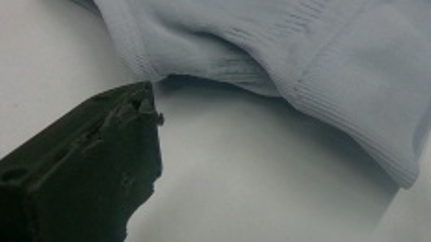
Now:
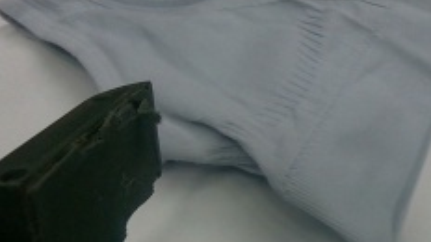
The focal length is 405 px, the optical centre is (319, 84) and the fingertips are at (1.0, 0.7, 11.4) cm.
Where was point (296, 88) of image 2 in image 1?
[308, 9]
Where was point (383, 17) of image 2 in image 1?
out of view
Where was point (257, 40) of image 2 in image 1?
out of view
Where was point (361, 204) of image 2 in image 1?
[380, 115]
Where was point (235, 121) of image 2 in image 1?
[242, 29]
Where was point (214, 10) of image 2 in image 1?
out of view
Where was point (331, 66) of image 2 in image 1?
out of view
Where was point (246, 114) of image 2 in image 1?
[255, 27]
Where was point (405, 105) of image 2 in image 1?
[425, 36]
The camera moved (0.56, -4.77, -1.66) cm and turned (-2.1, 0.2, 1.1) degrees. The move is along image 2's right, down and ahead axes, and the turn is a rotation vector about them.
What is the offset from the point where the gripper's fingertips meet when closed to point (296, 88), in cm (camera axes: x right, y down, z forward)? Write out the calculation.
Match in image 1: (308, 9)
Lens distortion: small
With the camera's turn undone = (308, 9) rotated by (2.1, -0.2, -1.1) degrees = (305, -6)
Parallax in y = -6 - 88 = -94 px
Pixels from centre = -6 - 84 = -90 px
Depth = (focal length * move down - pixels from centre * move ahead) / parallax = (405 * (-4.77) - (-90) * (-1.66)) / (-94) = (-1931.85 - 149.4) / (-94) = -2081.25 / (-94) = 22.1 cm
Right of the camera = (x - centre x) * depth / focal length = (296 - 319) * 22.1 / 405 = -1.3 cm
Down from the camera = (y - centre y) * depth / focal length = (88 - 84) * 22.1 / 405 = 0.2 cm
From the fingertips = (right, down, depth) - fingertips = (-1.3, 0.2, 22.1) - (1.0, 0.7, 11.4) = (-2.3, -0.5, 10.7) cm
If I closed now, would that point be between the fingertips? no
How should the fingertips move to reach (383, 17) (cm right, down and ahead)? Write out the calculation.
Match in image 1: out of view, so can't triangulate
Estimated depth ≈ 25.8 cm
Right of the camera = (x - centre x) * depth / focal length = (383 - 319) * 25.8 / 405 = 4.1 cm
Down from the camera = (y - centre y) * depth / focal length = (17 - 84) * 25.8 / 405 = -4.3 cm
From the fingertips = (right, down, depth) - fingertips = (4.1, -4.3, 25.8) - (1.0, 0.7, 11.4) = (3.1, -5.0, 14.4) cm
If I closed now, would that point be between the fingertips? no
